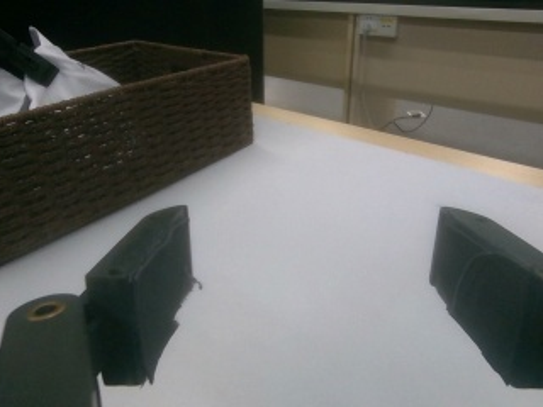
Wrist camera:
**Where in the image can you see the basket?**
(90, 161)

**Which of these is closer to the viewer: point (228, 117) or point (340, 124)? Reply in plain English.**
For point (228, 117) versus point (340, 124), closer to the camera is point (228, 117).

